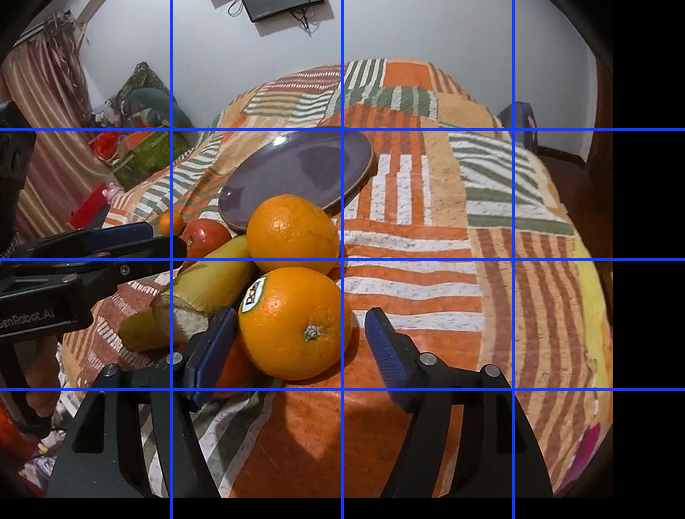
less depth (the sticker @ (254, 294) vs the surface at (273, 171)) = The sticker @ (254, 294)
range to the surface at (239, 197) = 0.279 meters
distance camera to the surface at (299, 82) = 0.482 meters
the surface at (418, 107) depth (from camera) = 0.318 meters
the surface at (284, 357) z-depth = 0.102 meters
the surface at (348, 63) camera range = 0.490 meters
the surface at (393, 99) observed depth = 0.332 meters
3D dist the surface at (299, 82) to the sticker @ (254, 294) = 0.585 meters
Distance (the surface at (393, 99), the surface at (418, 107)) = 0.047 meters
